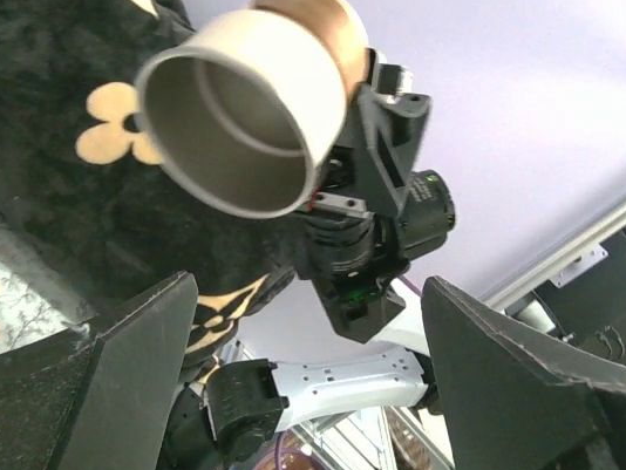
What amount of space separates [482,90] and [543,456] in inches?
29.14

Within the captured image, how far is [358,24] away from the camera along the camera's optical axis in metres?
0.20

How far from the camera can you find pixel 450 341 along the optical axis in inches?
4.59

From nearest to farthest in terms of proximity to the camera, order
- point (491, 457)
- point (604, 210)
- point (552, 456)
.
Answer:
point (552, 456)
point (491, 457)
point (604, 210)

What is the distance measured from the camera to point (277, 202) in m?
0.20

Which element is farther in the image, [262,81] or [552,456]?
[262,81]

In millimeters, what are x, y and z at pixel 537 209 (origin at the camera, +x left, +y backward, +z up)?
(-392, -789, 45)

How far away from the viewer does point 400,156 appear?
27.9 centimetres

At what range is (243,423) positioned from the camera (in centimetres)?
46.6

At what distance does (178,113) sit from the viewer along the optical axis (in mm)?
194

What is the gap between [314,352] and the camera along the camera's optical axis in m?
0.88

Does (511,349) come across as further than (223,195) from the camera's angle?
No

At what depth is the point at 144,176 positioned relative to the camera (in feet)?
1.60

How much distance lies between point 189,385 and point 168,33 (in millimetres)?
454

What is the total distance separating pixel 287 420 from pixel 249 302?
0.17 meters

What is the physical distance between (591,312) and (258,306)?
2.205 feet

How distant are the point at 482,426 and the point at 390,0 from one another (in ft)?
2.32

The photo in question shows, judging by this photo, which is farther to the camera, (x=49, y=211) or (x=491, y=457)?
(x=49, y=211)

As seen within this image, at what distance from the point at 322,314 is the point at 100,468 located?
0.77 meters

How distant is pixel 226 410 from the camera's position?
0.47 meters

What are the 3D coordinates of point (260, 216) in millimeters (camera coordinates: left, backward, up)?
(22, -196, 8)

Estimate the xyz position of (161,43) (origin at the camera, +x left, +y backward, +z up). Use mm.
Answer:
(173, -514, 218)

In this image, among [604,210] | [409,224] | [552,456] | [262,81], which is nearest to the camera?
[552,456]
